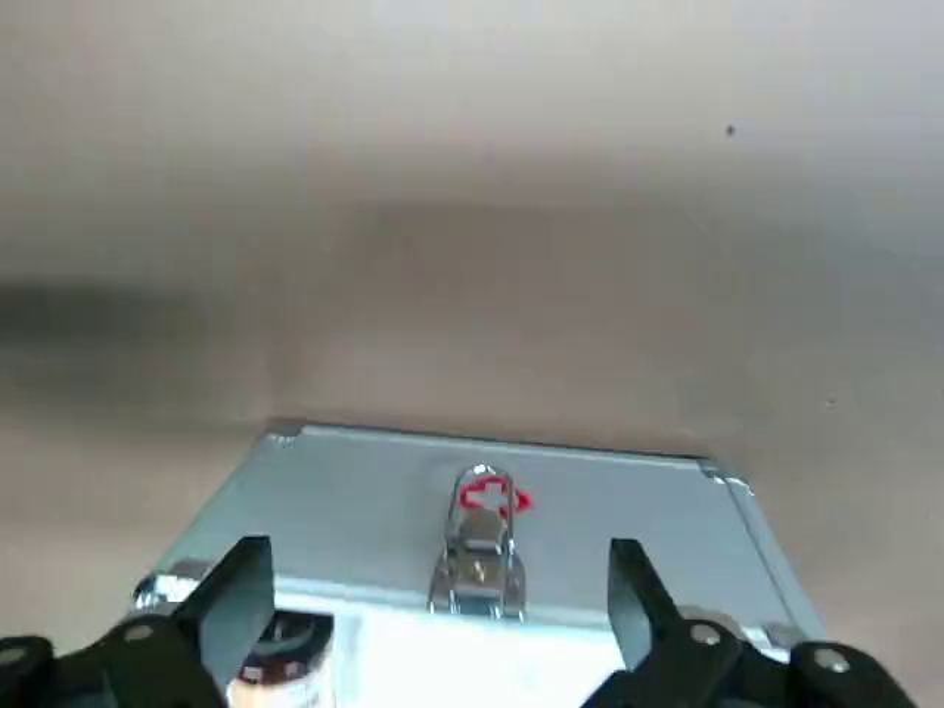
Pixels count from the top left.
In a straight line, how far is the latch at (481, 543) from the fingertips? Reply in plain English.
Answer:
Measured at the fingertips, my distance to the latch at (481, 543) is 2.5 inches.
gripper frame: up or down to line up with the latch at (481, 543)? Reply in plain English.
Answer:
To aim directly at the latch at (481, 543), the end effector must shift, in its own frame, down.
